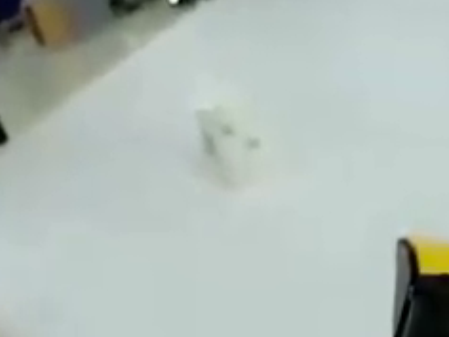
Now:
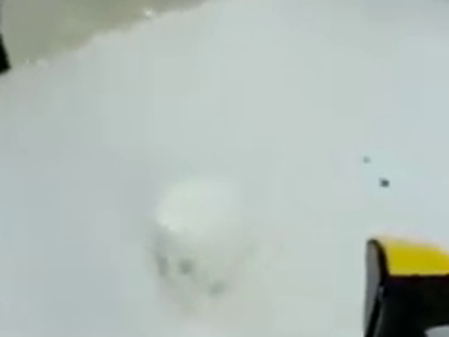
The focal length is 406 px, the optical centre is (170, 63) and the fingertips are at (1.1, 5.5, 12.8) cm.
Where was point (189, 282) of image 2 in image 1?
[232, 142]
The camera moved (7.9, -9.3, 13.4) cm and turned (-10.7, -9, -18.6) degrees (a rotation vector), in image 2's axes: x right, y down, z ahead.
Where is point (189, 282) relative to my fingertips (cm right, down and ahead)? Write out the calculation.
Match in image 1: (232, 142)
Lens distortion: too large to triangulate
Depth: about 20.8 cm
Right of the camera: about 1.1 cm
Down from the camera: about 12.6 cm
From the fingertips = (right, down, depth) - fingertips = (1.1, 12.6, 20.8) - (1.1, 5.5, 12.8) = (0.0, 7.1, 8.0) cm
If I closed now, would that point be between the fingertips? no
